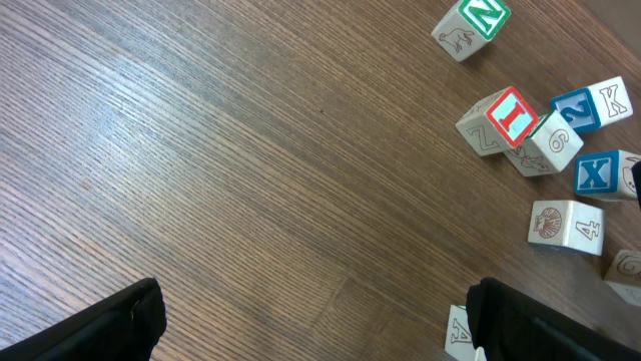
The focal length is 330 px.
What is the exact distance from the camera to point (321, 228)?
200 mm

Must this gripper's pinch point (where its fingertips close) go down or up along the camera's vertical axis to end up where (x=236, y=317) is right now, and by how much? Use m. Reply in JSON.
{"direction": "down", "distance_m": 0.044}

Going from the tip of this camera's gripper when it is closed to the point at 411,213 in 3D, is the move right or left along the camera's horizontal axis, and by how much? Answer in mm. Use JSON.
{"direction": "right", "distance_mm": 60}

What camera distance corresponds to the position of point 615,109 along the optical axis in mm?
219

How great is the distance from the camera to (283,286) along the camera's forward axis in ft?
0.631

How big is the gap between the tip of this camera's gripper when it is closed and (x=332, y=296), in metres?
0.109

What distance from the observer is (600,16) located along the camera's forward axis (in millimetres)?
262

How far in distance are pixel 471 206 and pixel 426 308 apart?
76mm

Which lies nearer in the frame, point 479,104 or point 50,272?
point 50,272

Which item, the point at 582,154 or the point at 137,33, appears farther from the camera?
the point at 582,154

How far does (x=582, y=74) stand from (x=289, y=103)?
0.235 m

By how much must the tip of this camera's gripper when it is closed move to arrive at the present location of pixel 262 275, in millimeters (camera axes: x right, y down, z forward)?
(-33, 21, 95)

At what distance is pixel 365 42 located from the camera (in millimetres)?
218

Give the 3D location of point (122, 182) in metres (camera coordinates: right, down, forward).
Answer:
(-0.110, 0.000, 0.179)

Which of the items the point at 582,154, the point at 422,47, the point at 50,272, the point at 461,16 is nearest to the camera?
the point at 50,272

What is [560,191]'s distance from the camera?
9.45 inches

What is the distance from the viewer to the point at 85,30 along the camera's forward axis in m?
0.182

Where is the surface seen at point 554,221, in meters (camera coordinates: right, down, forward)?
(0.155, 0.026, 0.213)

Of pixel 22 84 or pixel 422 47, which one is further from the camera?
pixel 422 47

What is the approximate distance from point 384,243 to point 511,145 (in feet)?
0.325

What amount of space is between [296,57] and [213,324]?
0.167 meters

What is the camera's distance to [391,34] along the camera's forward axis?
222 millimetres

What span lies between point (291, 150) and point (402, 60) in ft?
0.328

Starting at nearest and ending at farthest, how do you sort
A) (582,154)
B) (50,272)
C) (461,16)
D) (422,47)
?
1. (50,272)
2. (461,16)
3. (422,47)
4. (582,154)

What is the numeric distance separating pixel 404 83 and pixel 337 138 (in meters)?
0.062

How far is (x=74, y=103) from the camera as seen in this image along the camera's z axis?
0.178 metres

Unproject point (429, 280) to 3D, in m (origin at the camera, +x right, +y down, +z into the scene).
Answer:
(0.071, 0.065, 0.212)
